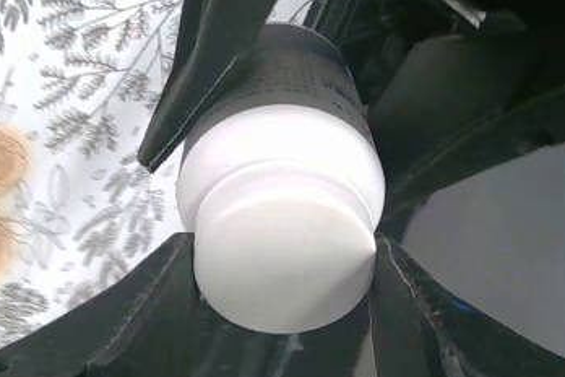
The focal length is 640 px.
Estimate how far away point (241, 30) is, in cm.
14.0
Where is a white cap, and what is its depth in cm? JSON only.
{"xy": [283, 228], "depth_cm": 12.8}
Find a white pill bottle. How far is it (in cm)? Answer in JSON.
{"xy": [280, 182], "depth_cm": 12.8}
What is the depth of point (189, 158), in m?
0.148
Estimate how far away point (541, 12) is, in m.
0.144
